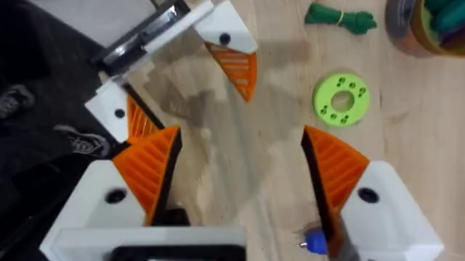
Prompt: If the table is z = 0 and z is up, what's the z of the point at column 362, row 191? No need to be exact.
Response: Its height is 35 cm.

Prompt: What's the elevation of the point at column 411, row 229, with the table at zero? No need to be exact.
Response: Its height is 37 cm.

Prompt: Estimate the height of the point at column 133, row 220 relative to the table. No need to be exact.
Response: It's 36 cm up.

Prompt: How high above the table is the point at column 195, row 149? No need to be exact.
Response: Its height is 0 cm.

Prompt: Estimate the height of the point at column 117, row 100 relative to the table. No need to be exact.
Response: Its height is 18 cm.

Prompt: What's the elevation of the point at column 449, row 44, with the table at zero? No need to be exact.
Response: It's 6 cm up.

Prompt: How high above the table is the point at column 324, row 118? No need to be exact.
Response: It's 2 cm up.

